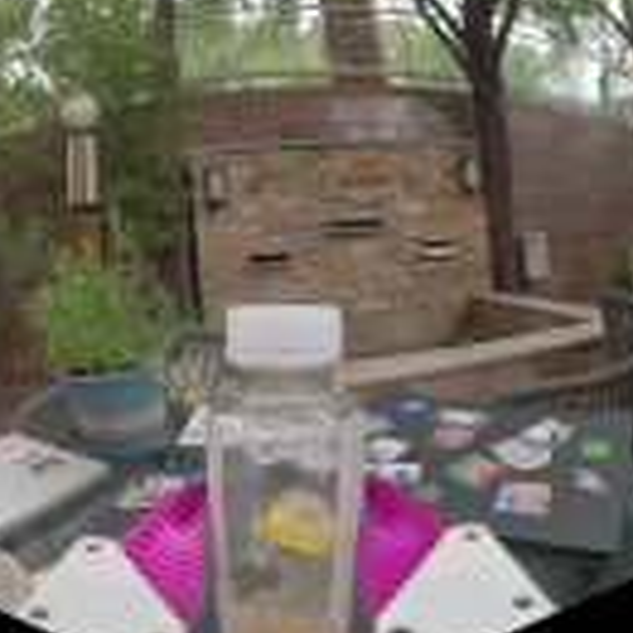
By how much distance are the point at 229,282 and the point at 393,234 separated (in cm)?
133.7

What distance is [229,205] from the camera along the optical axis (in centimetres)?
302.2

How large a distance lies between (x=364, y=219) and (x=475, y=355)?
166.4cm

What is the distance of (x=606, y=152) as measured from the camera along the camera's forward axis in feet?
12.202

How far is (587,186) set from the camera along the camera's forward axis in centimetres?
369.7

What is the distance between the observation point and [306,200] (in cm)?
311.9

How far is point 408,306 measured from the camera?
3375 millimetres

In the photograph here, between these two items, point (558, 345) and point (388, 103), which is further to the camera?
point (388, 103)

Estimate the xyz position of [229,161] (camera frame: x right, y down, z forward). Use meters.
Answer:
(-0.641, -1.163, 2.981)

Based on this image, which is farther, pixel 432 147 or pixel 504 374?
pixel 432 147

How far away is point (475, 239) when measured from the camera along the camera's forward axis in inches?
134.59

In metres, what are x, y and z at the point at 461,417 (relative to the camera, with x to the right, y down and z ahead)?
(0.173, 0.120, 0.471)

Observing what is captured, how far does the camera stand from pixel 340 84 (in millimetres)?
3157

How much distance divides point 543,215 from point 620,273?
1.479 meters

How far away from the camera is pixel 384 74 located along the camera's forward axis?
3206 mm

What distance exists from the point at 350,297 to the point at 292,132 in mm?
1373

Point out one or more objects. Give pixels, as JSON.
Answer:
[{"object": "upright clear bottle", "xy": [282, 471]}]

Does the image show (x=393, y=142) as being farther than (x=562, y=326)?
Yes
